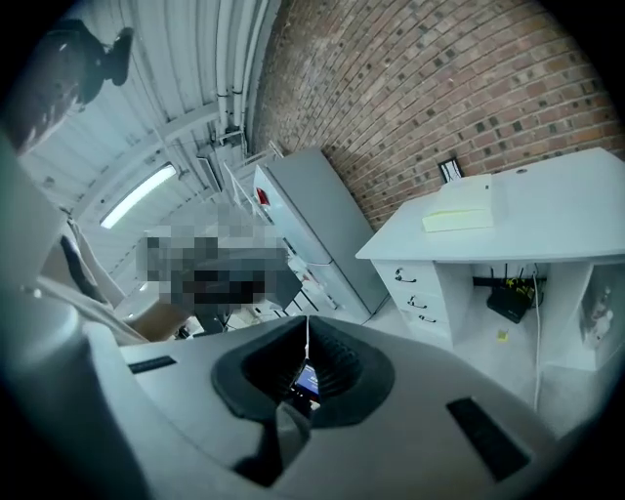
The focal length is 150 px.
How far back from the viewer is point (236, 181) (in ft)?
4.475

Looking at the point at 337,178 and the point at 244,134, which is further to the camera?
the point at 244,134

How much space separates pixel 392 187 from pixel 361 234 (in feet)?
1.466

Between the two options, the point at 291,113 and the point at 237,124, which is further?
the point at 237,124

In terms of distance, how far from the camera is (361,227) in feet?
3.947

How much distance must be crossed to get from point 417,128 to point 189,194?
3.847m

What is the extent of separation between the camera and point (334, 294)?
145.7 cm

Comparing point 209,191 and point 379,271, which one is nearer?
point 379,271

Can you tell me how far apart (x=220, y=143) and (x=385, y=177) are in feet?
7.215

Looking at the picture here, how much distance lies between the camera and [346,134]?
909 millimetres

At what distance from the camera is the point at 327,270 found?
1154 millimetres

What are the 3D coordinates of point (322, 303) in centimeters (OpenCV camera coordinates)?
(18.2, 77.1, 191.3)

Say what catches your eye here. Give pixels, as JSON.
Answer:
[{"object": "folder", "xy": [461, 213]}]

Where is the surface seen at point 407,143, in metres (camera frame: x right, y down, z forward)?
(0.567, -0.595, 0.654)

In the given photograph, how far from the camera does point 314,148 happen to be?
1.093 m

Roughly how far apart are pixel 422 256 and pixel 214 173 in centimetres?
302.3

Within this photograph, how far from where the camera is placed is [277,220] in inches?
51.17

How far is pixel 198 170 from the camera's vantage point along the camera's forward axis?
2.192 m
